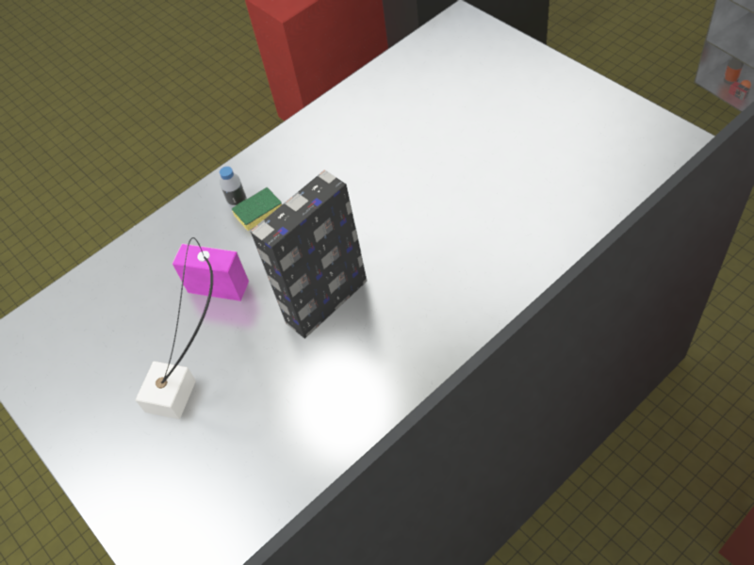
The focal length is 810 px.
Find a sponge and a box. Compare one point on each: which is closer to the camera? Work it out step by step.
Sponge: pixel (256, 208), depth ≈ 183.1 cm
Box: pixel (312, 252), depth ≈ 149.6 cm
Compare the depths: 149.6 < 183.1
Closer to the camera: box
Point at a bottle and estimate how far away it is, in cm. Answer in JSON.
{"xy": [231, 186], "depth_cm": 181.0}
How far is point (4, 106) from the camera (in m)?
3.571
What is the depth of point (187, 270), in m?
1.665
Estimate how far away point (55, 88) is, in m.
3.603
